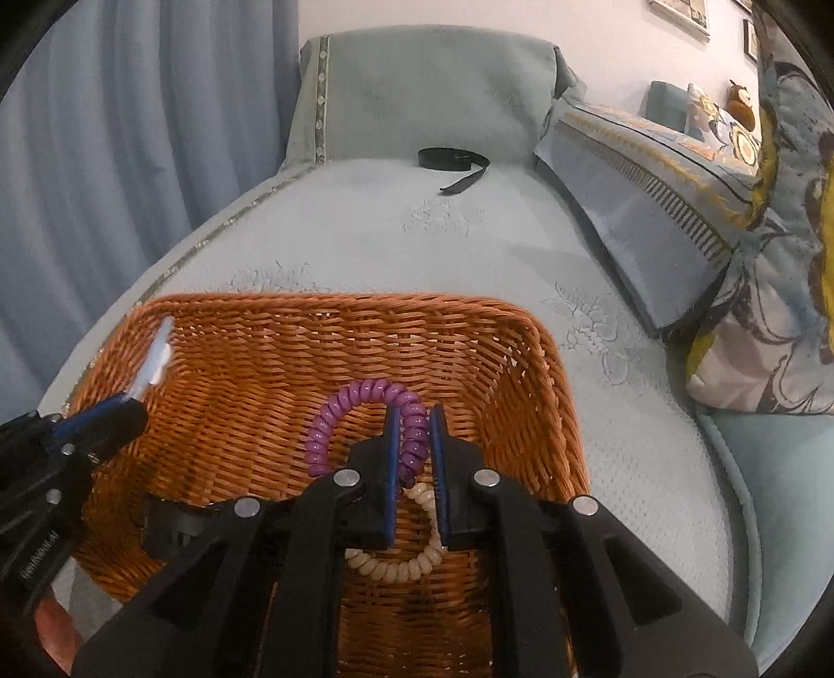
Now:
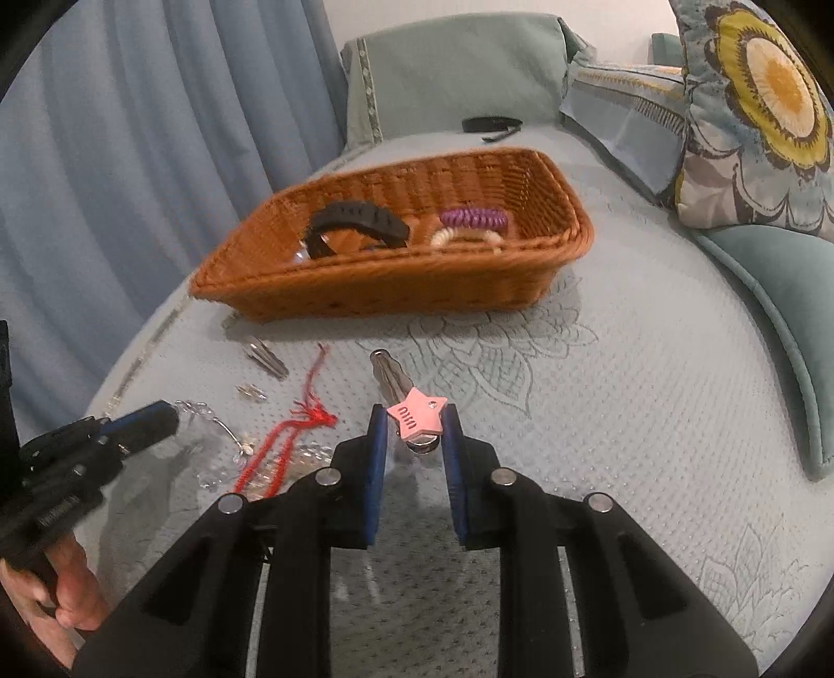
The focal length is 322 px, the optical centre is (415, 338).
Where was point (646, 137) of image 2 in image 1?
[656, 238]
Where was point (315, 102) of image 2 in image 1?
[259, 108]
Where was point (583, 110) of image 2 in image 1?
[566, 161]
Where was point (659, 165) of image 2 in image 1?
[670, 287]
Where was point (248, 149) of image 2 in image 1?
[166, 168]
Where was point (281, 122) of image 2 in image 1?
[211, 134]
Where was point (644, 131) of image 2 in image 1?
[655, 228]
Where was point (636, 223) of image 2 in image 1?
[632, 395]
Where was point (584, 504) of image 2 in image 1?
on the gripper
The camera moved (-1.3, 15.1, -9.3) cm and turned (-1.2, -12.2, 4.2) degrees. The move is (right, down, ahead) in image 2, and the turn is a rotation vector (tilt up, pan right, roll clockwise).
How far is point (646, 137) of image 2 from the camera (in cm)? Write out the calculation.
Same point in image 1: (656, 238)
Lens distortion: too large to triangulate
Estimated depth ≈ 31.1 cm
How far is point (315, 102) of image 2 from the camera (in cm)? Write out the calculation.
Same point in image 1: (259, 108)
Lens distortion: too large to triangulate
Estimated depth ≈ 85.5 cm
